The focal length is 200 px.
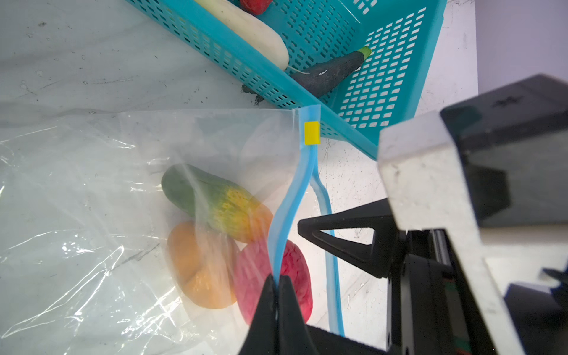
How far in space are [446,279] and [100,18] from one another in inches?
12.91

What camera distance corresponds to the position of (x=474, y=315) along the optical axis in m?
0.08

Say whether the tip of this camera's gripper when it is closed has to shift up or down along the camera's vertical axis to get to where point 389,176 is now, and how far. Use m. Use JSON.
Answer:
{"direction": "up", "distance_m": 0.050}

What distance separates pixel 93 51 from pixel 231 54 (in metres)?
0.15

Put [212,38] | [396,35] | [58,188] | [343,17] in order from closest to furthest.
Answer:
[212,38], [58,188], [396,35], [343,17]

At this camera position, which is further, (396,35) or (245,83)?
(396,35)

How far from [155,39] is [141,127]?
88mm

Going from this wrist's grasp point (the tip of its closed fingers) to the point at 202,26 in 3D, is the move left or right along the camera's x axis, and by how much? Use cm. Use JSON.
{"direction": "left", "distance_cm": 5.0}

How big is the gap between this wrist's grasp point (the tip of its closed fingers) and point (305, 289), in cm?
7.7

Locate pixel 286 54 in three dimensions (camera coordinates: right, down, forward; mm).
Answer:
(9, -127, 226)

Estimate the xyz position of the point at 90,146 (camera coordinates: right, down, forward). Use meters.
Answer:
(-0.178, -0.025, 0.189)

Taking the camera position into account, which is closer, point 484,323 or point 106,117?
point 484,323

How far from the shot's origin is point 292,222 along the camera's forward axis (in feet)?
0.33

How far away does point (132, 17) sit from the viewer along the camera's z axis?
0.20 metres

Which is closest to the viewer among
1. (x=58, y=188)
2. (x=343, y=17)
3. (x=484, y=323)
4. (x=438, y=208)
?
(x=438, y=208)

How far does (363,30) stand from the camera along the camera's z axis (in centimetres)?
31.6

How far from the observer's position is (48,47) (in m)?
0.18

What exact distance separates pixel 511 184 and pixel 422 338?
0.216 feet

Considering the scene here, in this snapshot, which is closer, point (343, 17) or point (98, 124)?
point (98, 124)

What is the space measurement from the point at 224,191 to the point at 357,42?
302 mm

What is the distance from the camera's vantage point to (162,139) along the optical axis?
8.42 inches

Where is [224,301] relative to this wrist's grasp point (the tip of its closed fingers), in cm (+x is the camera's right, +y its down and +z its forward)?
(-5.0, 6.0, 9.4)

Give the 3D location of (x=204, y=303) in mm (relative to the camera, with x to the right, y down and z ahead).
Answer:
(-67, 109, 182)

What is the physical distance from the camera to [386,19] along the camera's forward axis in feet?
0.96

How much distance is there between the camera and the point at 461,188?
55 millimetres

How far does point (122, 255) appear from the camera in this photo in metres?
0.20

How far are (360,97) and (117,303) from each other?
352 millimetres
